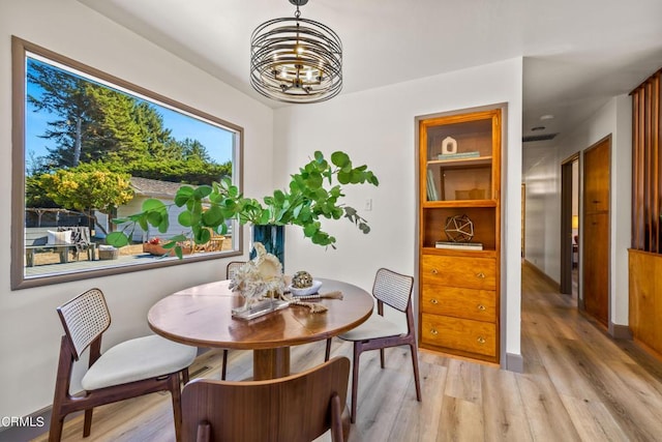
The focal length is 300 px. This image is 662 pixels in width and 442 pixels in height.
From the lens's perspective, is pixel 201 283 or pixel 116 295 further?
pixel 201 283

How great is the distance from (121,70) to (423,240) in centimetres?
258

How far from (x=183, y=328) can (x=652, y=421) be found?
255 centimetres

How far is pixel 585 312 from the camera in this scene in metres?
3.69

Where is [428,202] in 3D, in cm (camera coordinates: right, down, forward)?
(85, -16, 263)

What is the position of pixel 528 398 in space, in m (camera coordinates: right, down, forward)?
(1.26, 1.13, 1.93)

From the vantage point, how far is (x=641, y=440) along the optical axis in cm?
155

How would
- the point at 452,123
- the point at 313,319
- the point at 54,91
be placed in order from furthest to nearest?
the point at 452,123
the point at 54,91
the point at 313,319

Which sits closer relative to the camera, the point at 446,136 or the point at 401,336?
the point at 401,336

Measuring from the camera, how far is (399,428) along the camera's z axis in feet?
5.41

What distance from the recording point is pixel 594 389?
2.01 meters

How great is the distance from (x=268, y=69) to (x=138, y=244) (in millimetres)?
1568

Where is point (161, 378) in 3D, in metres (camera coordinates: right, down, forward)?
(-0.76, 0.70, 1.34)

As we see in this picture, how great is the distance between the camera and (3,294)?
4.87 ft

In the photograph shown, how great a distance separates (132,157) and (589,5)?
304 centimetres

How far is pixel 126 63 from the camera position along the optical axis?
2.01 meters

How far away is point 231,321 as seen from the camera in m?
1.27

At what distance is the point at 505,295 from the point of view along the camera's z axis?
2322 millimetres

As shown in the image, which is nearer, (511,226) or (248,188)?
(511,226)

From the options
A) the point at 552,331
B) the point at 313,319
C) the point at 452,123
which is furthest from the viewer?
the point at 552,331

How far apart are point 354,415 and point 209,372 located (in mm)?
1158

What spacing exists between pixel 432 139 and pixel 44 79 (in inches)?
106

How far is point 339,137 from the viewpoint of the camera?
3.04m
